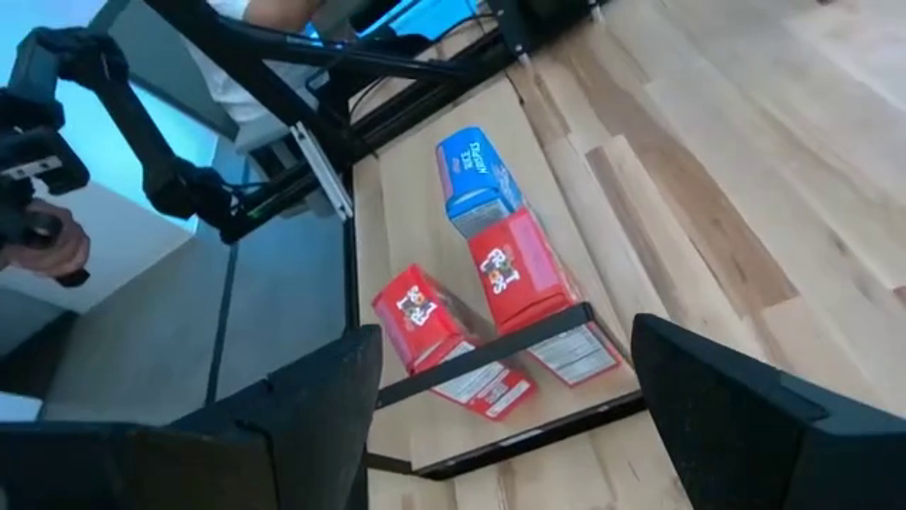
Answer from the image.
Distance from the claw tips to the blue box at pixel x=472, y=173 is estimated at 217 mm.
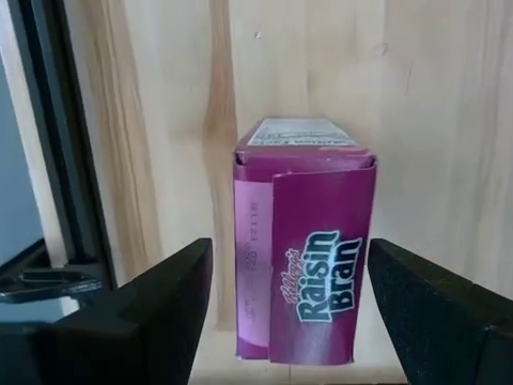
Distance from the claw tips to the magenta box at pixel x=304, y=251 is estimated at 11 mm.
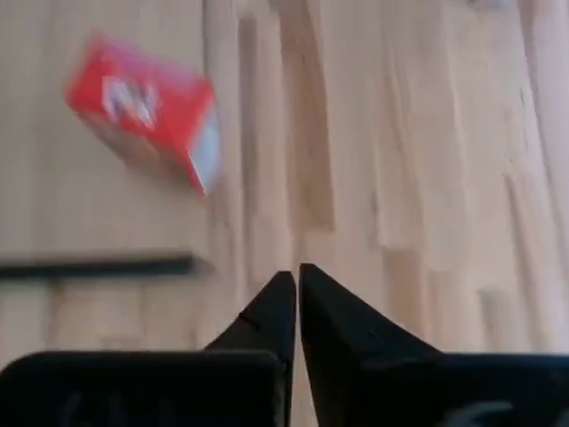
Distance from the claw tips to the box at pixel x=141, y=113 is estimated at 142 mm.
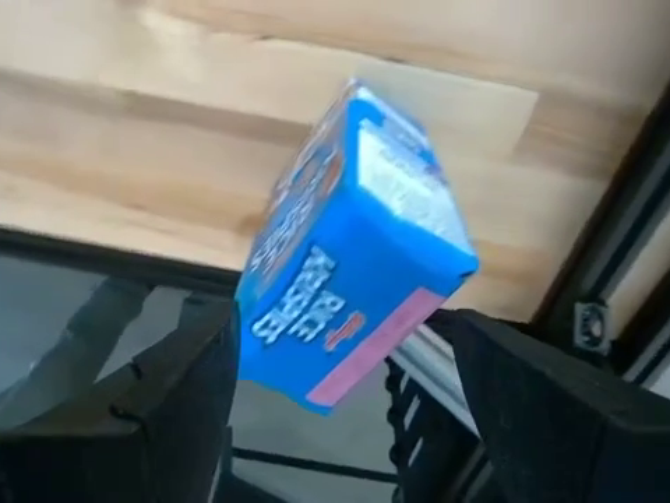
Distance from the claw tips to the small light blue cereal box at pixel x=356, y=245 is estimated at 20 mm.
